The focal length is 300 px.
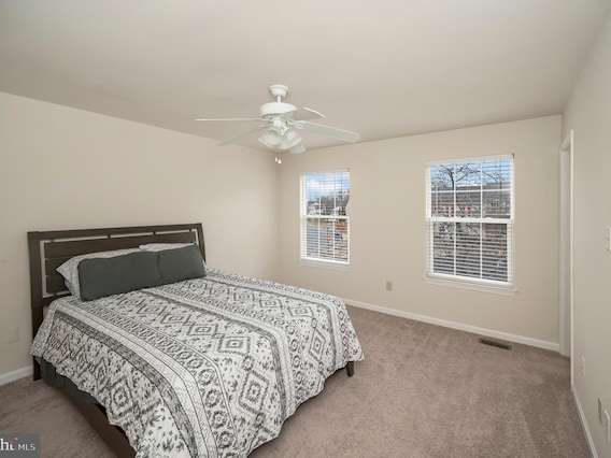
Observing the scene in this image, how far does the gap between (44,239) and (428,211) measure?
13.2ft

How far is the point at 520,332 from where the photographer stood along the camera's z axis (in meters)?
3.22

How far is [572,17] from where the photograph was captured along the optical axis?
1505mm

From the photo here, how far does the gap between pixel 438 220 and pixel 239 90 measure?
107 inches

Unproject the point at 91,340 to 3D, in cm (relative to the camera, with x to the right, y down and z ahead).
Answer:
(-138, 72, 197)

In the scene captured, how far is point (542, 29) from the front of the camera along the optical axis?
1606 millimetres

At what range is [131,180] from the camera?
3.37 meters

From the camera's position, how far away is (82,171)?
3002 millimetres

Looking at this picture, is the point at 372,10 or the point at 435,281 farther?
the point at 435,281

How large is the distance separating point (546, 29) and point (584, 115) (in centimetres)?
75

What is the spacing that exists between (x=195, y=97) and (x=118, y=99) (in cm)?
69

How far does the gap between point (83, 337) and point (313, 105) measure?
2517mm

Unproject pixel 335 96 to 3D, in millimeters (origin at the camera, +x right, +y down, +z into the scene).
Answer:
(250, -1114, 2534)

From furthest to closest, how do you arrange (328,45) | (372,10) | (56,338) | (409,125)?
(409,125), (56,338), (328,45), (372,10)

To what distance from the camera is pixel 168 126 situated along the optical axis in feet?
11.5

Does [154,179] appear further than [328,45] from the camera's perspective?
Yes

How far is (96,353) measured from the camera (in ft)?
6.18

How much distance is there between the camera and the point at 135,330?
1.97 metres

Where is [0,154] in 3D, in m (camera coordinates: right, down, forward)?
(-2.53, -0.62, 2.55)

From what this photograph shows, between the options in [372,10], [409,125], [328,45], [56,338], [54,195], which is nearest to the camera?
[372,10]

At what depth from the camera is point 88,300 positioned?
2.55 meters

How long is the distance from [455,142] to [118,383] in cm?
381

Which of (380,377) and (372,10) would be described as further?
(380,377)
